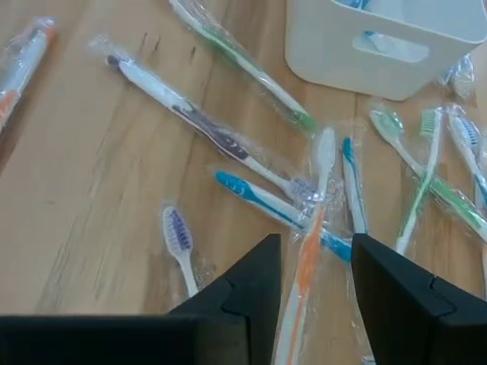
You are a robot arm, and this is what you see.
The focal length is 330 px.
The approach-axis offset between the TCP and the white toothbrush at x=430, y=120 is 19.3 cm.
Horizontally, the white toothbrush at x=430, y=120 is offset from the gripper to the right.
